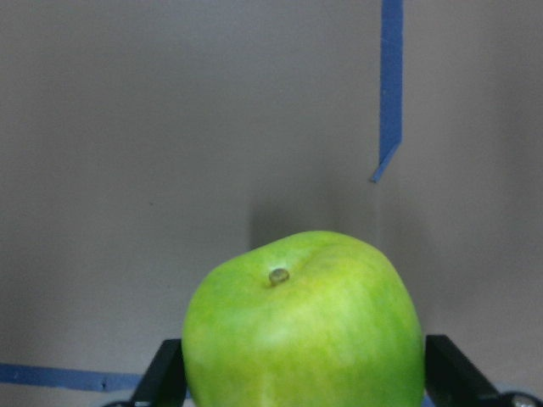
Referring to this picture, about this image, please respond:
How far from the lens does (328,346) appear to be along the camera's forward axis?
11.1 cm

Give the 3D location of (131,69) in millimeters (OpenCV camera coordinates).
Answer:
(-72, -68, 199)

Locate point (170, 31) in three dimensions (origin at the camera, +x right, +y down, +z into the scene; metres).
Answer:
(-0.051, -0.086, 0.197)

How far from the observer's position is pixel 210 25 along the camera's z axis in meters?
0.193

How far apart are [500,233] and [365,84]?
8.9cm

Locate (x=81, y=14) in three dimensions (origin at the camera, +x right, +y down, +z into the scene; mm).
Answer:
(-100, -98, 205)

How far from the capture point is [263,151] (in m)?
0.187

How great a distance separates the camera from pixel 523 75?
171 mm

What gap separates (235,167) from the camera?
7.44 inches

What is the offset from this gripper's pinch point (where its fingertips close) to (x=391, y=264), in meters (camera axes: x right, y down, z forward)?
(0.038, -0.032, 0.006)

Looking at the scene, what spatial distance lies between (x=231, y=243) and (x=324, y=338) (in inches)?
3.40

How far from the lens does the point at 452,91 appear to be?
175 millimetres

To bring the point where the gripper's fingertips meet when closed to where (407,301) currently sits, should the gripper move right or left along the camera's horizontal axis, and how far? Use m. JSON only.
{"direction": "right", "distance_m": 0.036}

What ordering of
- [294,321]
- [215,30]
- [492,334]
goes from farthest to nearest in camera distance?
[215,30]
[492,334]
[294,321]

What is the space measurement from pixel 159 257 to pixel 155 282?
0.041ft

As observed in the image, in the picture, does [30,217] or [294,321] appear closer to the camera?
[294,321]

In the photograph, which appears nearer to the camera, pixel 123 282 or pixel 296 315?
pixel 296 315

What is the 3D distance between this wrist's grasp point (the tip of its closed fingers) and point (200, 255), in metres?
0.064

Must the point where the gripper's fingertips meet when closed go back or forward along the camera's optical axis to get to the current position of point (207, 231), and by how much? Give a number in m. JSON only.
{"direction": "forward", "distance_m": 0.030}

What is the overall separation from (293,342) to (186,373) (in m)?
0.042

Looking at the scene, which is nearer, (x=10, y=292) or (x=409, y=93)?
(x=409, y=93)

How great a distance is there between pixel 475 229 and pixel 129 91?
6.95 inches

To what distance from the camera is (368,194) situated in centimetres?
17.9

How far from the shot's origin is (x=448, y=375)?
4.92 inches

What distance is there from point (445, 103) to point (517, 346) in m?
0.110

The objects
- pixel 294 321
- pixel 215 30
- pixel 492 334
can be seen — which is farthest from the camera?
pixel 215 30

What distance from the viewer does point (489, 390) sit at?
0.360ft
